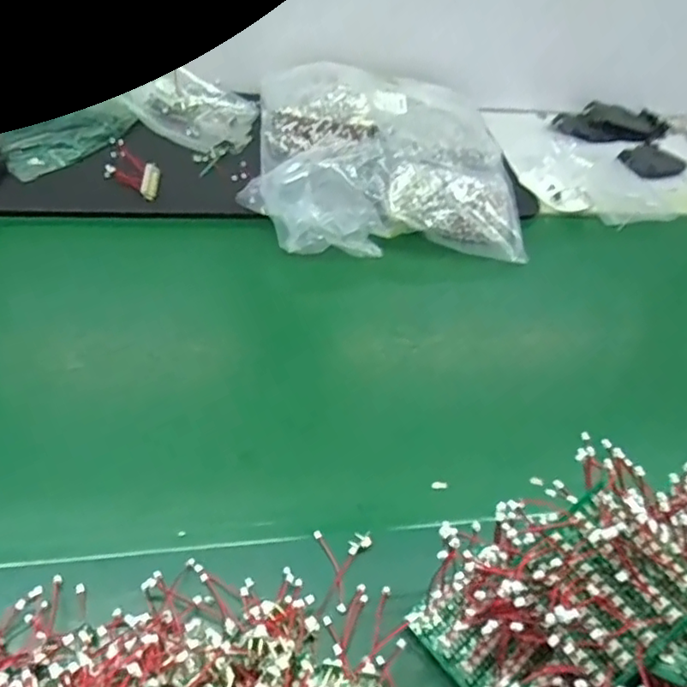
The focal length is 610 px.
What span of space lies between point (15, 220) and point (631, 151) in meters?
0.813

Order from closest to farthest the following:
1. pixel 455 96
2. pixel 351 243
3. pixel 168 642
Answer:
pixel 168 642
pixel 351 243
pixel 455 96

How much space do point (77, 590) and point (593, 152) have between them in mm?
809

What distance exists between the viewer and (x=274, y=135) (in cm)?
76.5

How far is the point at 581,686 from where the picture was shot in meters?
0.316

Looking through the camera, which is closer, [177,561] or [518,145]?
[177,561]

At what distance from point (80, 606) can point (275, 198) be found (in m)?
0.436

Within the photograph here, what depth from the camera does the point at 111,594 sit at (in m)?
0.377

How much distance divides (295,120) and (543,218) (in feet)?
1.116

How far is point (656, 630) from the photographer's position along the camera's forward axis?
0.333 meters

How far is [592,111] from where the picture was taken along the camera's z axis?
931 mm

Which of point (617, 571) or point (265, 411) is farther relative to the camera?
point (265, 411)

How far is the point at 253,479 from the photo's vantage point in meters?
0.761

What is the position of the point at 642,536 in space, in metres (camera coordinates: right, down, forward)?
(0.169, 0.109, 0.343)

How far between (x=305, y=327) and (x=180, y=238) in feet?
0.576

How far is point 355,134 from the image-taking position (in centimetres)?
78.4

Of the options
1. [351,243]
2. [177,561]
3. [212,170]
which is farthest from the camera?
[212,170]

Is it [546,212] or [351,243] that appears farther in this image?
[546,212]

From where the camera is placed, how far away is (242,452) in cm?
75.3

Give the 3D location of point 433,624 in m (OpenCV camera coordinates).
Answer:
(0.055, 0.173, 0.371)

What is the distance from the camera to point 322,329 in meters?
0.733

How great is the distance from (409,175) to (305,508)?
0.437 m

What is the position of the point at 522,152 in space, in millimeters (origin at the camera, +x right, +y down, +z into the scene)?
(248, -265, 837)
